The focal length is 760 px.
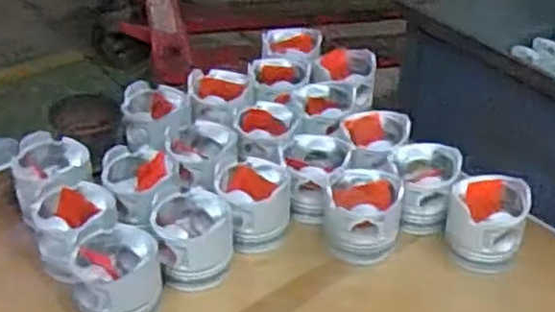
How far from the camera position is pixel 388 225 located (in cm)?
90.0

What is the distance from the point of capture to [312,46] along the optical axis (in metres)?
1.225

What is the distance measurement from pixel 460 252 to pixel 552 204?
1016mm

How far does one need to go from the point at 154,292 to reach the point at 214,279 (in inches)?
3.63

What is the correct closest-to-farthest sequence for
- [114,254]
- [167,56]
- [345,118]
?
[114,254] < [345,118] < [167,56]

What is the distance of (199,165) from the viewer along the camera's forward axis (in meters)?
0.982

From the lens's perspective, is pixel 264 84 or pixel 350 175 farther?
pixel 264 84

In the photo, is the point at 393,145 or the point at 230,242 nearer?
the point at 230,242

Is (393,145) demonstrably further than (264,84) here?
No

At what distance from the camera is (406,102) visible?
206.5 centimetres

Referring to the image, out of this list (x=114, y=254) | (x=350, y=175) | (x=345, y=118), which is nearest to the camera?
(x=114, y=254)

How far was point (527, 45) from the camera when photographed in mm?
2316

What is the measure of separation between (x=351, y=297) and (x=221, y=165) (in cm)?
23.4

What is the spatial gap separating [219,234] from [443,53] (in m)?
1.249

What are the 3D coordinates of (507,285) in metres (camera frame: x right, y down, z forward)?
(0.272, 0.153, 0.890)

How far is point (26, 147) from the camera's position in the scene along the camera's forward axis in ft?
3.256

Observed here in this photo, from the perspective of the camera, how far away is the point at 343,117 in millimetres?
1053

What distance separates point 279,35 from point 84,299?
586mm

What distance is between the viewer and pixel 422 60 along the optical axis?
2.010 m

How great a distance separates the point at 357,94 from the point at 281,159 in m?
0.207

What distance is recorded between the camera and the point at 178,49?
268.6cm

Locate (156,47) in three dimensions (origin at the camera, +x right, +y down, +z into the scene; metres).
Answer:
(-0.433, -0.391, 2.761)

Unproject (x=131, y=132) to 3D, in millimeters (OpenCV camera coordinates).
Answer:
(-201, -32, 1058)
